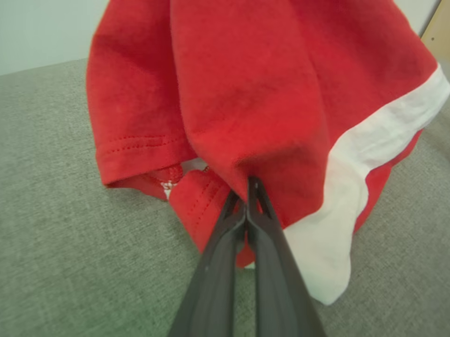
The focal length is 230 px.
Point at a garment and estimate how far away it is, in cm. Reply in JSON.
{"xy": [288, 89], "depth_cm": 9.9}
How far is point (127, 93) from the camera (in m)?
0.107
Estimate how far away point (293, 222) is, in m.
0.109
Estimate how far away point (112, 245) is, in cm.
11.1
